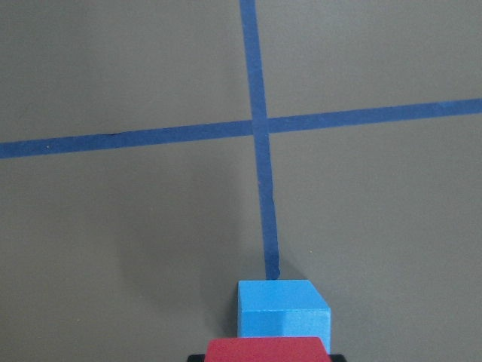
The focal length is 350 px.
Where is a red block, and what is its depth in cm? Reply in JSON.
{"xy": [263, 348], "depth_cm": 13.8}
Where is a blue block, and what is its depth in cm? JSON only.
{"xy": [275, 308], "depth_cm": 18.5}
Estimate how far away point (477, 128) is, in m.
0.23
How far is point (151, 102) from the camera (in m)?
0.22
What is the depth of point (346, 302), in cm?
23.6
